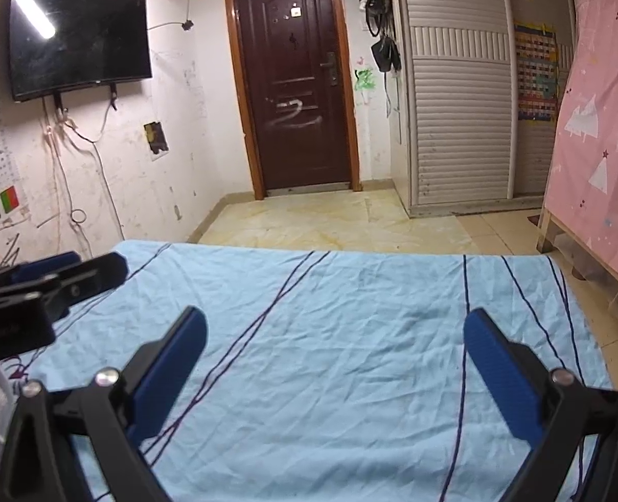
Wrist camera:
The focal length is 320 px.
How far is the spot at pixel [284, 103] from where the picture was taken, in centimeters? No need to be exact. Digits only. 232
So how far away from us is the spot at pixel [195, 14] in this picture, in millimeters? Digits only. 1888
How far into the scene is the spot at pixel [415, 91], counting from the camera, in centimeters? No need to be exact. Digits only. 159
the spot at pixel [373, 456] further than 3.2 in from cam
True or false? true
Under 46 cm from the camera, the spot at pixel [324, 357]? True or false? true
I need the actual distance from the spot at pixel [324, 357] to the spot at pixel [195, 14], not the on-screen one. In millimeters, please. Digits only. 2750
